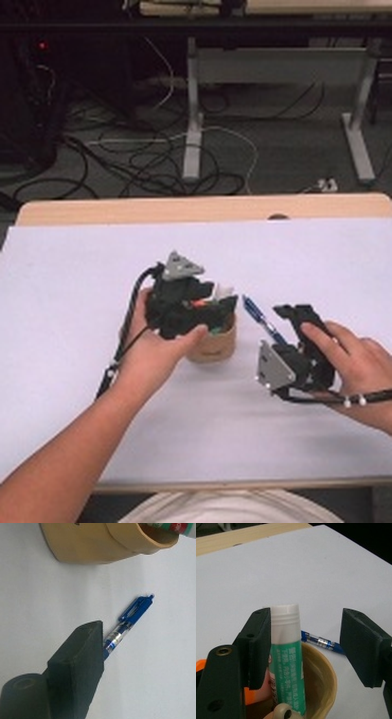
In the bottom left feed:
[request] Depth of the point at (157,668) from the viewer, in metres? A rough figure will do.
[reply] 0.26 metres.
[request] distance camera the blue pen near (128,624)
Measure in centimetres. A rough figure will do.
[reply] 22 centimetres.
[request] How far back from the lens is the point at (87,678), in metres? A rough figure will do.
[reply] 0.09 metres.
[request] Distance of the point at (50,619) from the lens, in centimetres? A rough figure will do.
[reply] 17 centimetres.
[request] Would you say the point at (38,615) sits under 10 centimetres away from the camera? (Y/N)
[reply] N.
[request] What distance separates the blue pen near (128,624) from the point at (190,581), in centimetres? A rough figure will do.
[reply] 17 centimetres.
